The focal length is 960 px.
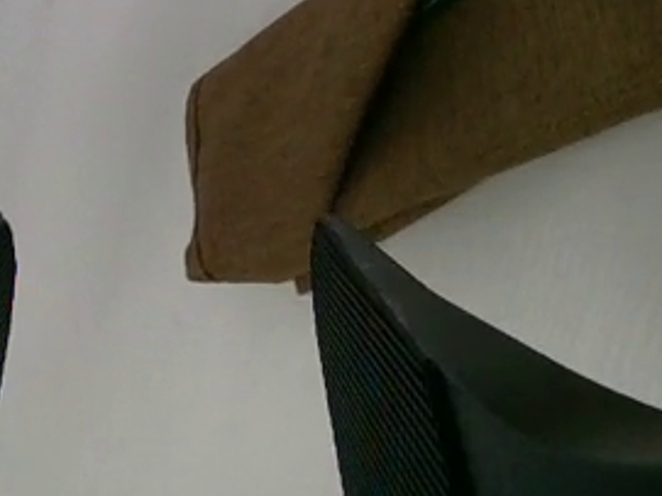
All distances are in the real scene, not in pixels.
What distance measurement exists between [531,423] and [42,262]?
431 millimetres

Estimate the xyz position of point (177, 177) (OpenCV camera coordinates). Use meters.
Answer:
(-0.065, -0.030, 0.402)

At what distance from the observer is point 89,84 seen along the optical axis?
1.501ft

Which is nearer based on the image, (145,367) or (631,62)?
(631,62)

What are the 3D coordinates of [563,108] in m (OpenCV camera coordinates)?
(0.058, -0.036, 0.252)

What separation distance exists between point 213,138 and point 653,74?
0.155 metres

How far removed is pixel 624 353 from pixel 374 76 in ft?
0.326

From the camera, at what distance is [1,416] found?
0.500 meters

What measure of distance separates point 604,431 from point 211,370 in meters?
0.311

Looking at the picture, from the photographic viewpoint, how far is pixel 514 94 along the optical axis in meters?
0.262

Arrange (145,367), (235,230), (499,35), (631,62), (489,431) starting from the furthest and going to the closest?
1. (145,367)
2. (235,230)
3. (499,35)
4. (631,62)
5. (489,431)

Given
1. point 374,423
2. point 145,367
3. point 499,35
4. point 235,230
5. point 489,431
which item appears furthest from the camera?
point 145,367

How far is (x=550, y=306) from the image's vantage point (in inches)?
10.93

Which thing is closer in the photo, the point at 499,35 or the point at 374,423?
the point at 374,423

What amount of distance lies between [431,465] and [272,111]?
0.242 meters

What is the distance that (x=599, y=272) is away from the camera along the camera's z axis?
26.8 centimetres

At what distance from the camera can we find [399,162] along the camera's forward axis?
286mm

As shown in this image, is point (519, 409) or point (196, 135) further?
point (196, 135)

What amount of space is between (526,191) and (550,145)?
1.09 inches

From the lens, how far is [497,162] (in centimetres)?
26.7

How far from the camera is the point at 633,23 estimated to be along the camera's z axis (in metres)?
0.241

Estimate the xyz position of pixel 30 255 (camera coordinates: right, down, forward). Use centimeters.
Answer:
(-15.6, 0.5, 48.7)

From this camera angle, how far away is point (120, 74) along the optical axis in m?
0.436
